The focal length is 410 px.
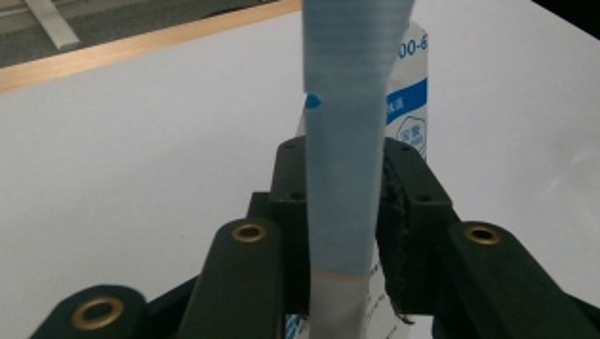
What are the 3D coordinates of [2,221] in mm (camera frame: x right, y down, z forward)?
(-153, 27, 217)

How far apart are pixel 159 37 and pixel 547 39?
41.3cm

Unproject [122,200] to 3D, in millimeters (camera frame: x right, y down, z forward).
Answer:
(-100, 18, 237)

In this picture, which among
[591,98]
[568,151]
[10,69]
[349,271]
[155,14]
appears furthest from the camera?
[155,14]

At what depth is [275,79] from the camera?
1.085 feet

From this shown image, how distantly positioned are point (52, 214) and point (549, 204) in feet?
1.05

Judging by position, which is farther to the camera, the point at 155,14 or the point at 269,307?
the point at 155,14

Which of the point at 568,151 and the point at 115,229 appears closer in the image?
the point at 115,229

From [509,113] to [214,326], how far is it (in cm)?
36.4

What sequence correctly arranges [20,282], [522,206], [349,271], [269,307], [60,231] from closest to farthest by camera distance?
[269,307]
[349,271]
[20,282]
[60,231]
[522,206]

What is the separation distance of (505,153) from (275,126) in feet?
0.59

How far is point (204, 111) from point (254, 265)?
24.2cm

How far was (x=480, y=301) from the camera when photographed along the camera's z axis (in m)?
0.06

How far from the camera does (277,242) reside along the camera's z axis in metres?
0.07

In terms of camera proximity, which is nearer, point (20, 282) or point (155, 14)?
point (20, 282)

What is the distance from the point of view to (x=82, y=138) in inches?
10.30

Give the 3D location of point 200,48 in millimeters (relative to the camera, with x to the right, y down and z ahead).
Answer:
(-80, -98, 341)

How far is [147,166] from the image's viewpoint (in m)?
0.26

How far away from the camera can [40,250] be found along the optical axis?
0.690 ft

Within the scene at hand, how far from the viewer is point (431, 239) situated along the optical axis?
79mm

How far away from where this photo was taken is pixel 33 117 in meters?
0.27

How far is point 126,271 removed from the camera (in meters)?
0.21

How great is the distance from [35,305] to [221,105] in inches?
6.59
